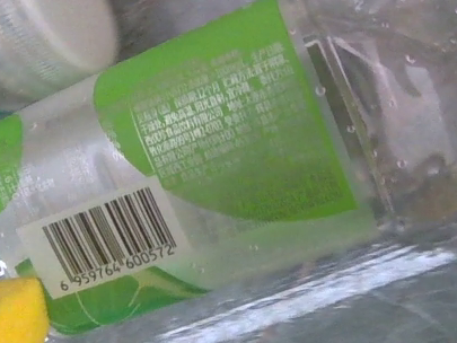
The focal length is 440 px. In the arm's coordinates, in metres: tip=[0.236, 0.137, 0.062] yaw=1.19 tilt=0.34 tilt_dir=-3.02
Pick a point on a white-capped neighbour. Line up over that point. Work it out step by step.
White-capped neighbour: at (12, 14)
Going straight down, the gripper lands at: (292, 219)
Offset right in the picture: about -0.059 m
Offset up in the picture: about 0.061 m
Picture right, in the arm's axes = (cos(yaw), sin(yaw)) = (cos(1.19), sin(1.19)) = (0.372, 0.928)
Picture up, in the arm's axes = (-sin(yaw), cos(yaw)) = (-0.928, 0.372)
Move = offset right * picture right + offset up * picture up = -0.059 * (0.372, 0.928) + 0.061 * (-0.928, 0.372) = (-0.079, -0.032) m
New position = tip + move = (0.236, 0.137) + (-0.079, -0.032) = (0.157, 0.105) m
Length of the move = sqrt((-0.079)^2 + (-0.032)^2) = 0.085 m
Lined up before the move (within 0.02 m)? 0.085 >= 0.02, so no
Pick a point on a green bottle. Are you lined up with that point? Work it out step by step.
Green bottle: at (221, 166)
Going straight down, the gripper lands at: (292, 219)
Offset right in the picture: about -0.007 m
Offset up in the picture: about 0.029 m
Picture right, in the arm's axes = (cos(yaw), sin(yaw)) = (cos(1.19), sin(1.19)) = (0.372, 0.928)
Picture up, in the arm's axes = (-sin(yaw), cos(yaw)) = (-0.928, 0.372)
Move = offset right * picture right + offset up * picture up = -0.007 * (0.372, 0.928) + 0.029 * (-0.928, 0.372) = (-0.030, 0.004) m
New position = tip + move = (0.236, 0.137) + (-0.030, 0.004) = (0.206, 0.141) m
Length of the move = sqrt((-0.030)^2 + 0.004^2) = 0.030 m
Lined up (within 0.02 m)? 0.030 >= 0.02, so no
